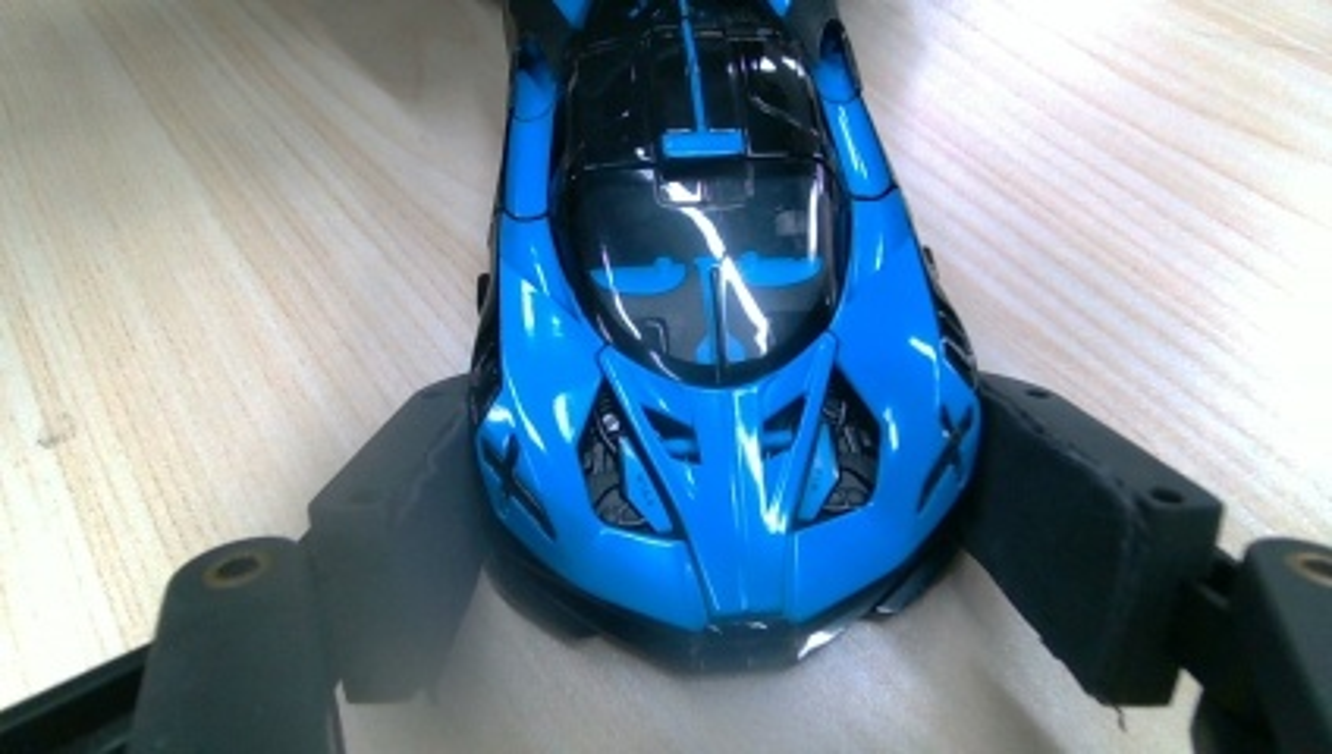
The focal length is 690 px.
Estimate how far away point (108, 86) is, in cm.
15.9
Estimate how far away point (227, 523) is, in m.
0.105
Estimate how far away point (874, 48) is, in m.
0.162
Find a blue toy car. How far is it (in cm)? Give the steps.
Location: (727, 403)
Endpoints: (482, 334), (962, 334)
Span in the image = 962 - 482 = 480 px
Physical span ≈ 5.8 cm
Distance = focal length * physical span / span in the image = 690 * 5.8 / 480 = 8.3 cm
